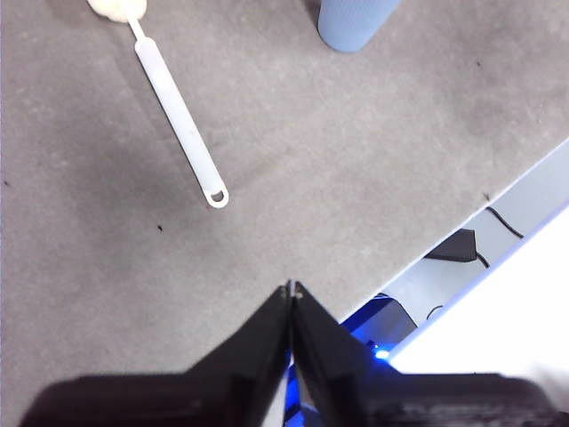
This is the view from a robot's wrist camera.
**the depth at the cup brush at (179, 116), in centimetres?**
Estimated at 35.3 cm.

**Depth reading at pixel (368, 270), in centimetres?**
Pixel (368, 270) sits about 36.7 cm away.

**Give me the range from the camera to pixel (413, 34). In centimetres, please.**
Maybe 46.1 cm.

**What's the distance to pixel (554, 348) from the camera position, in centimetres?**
Estimated at 39.5 cm.

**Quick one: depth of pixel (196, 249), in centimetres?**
The camera is 34.1 cm from pixel (196, 249).

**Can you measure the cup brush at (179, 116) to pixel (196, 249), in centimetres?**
approx 11.7 cm

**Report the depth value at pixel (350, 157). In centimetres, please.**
About 39.7 cm.

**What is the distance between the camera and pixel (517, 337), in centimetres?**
Depth: 38.6 cm.

